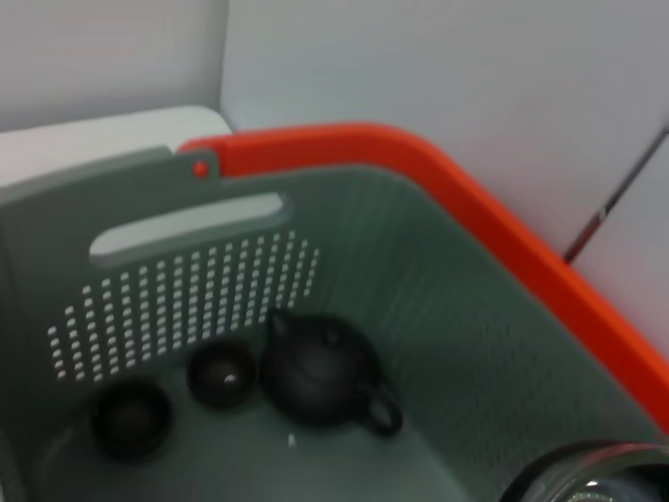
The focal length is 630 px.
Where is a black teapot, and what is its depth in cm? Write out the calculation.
Position in the image: (321, 377)
Endpoints: (260, 362), (381, 379)
Apparent span = √((381 - 260)² + (379 - 362)²) = 122 px
True span ≈ 8.2 cm
Depth = focal length × true span / apparent span = 630 × 8.2 / 122 = 42.3 cm
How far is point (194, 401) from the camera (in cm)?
42.3
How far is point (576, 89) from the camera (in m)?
0.306
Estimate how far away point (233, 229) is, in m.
0.365
